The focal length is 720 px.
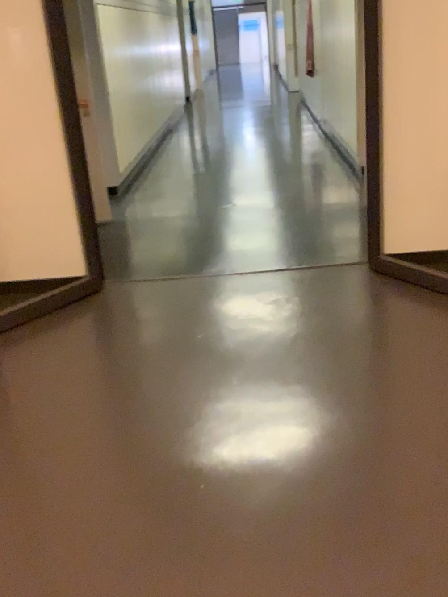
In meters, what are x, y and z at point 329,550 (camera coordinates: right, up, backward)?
(0.30, -0.73, -2.11)

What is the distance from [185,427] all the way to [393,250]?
2.11 m

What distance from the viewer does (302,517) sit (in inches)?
88.8

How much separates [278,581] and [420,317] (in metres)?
1.94

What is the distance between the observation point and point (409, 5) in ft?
12.5

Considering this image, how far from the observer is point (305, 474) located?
2465 millimetres

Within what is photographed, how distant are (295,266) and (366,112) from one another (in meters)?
1.05

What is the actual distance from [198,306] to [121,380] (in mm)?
891

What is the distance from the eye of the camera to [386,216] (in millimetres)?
4254

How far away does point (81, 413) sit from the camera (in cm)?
299

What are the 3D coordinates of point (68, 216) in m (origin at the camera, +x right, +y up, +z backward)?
(-0.94, 0.49, -4.29)

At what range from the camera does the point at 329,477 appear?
243 centimetres

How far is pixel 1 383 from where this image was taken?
10.8ft

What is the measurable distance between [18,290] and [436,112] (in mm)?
2688

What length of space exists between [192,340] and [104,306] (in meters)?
0.75

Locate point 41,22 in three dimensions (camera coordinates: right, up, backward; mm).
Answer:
(-1000, 1512, -3854)

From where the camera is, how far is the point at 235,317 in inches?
151

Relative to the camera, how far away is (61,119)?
4058 mm
